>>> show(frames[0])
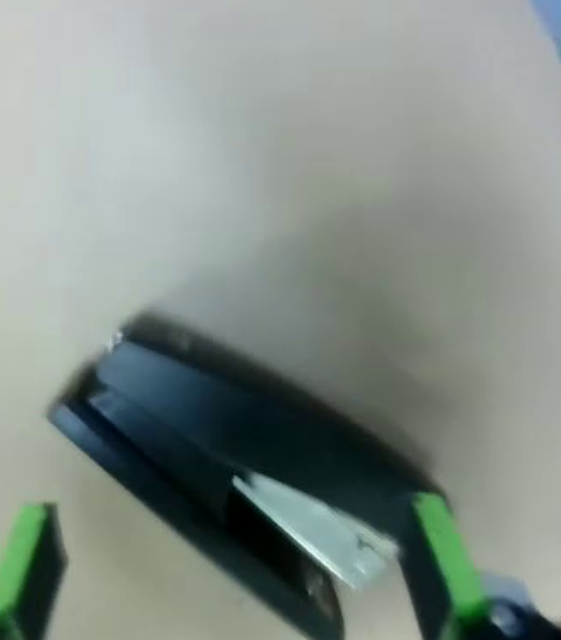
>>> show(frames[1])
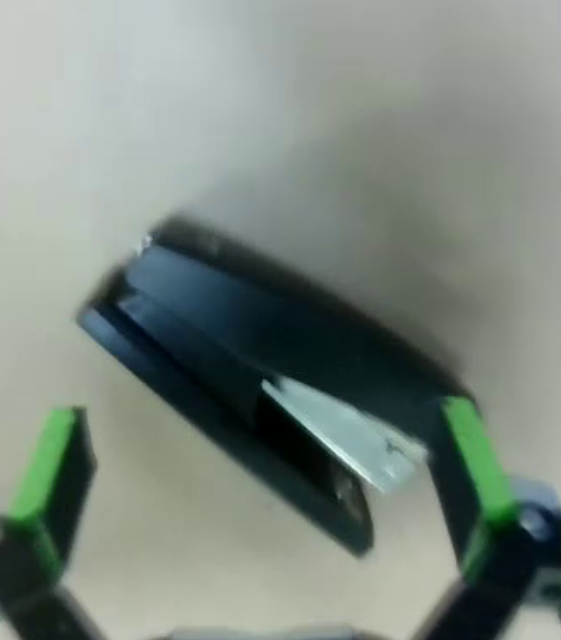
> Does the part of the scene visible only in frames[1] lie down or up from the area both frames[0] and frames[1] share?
down
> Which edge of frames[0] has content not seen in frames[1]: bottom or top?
top
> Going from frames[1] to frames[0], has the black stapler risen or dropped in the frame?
dropped
